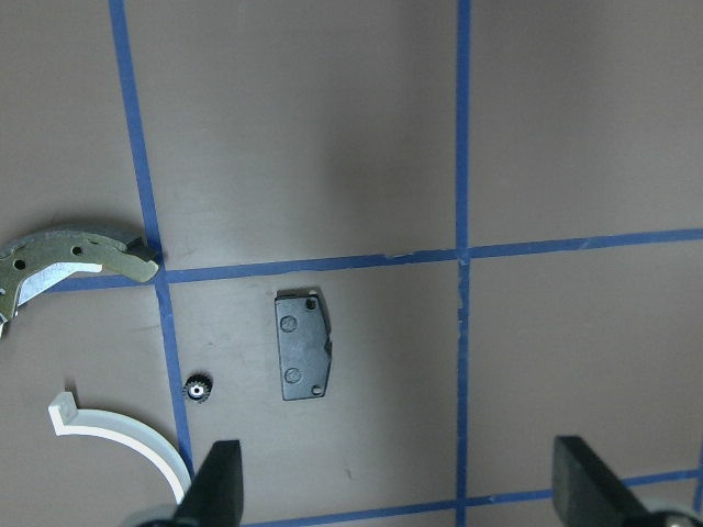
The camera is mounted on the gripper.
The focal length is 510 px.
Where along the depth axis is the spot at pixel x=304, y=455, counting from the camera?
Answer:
18.0 inches
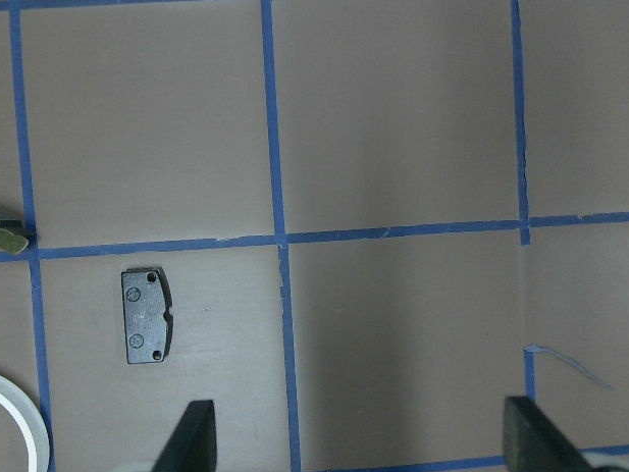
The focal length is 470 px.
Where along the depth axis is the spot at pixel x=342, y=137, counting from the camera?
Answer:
18.3 inches
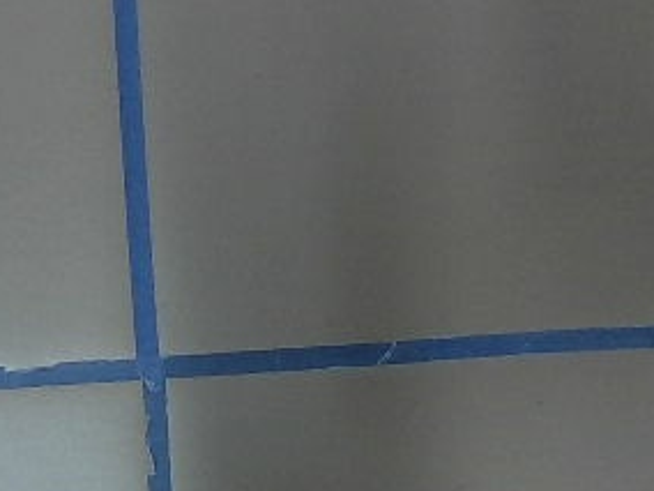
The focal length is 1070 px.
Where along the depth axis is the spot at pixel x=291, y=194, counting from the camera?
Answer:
18.6 inches
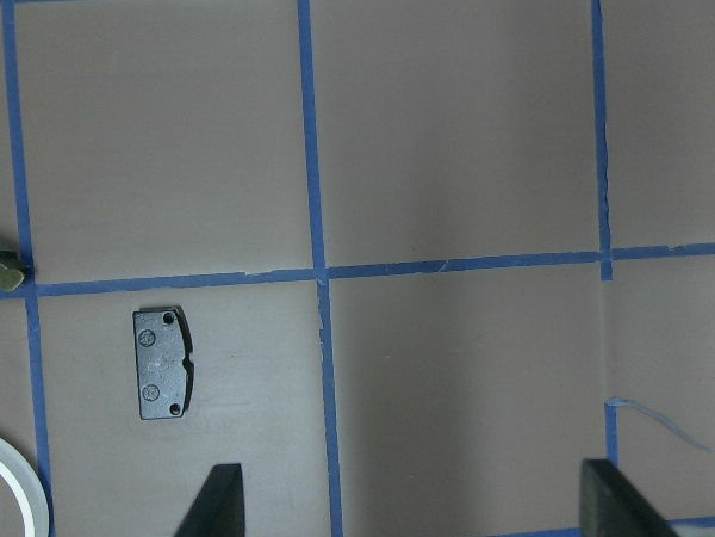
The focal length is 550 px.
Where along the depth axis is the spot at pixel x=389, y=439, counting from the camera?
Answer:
18.4 inches
